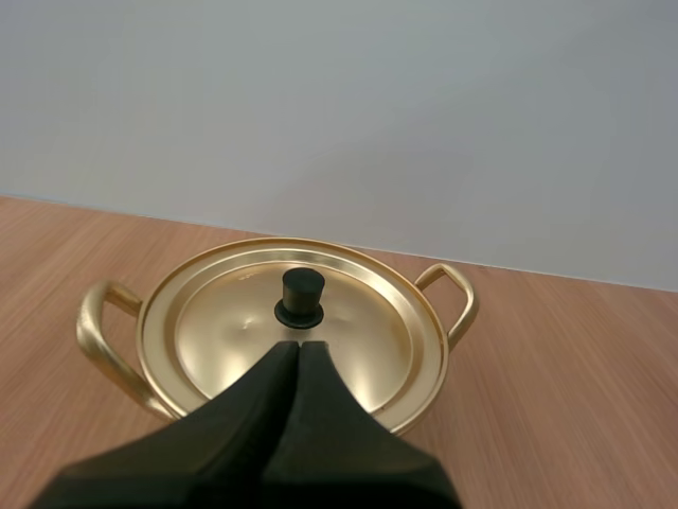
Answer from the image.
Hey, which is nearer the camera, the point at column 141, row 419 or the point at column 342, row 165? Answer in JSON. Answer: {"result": "point at column 141, row 419"}
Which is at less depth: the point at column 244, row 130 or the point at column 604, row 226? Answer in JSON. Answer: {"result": "point at column 244, row 130"}
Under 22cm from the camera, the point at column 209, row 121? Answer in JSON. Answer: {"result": false}
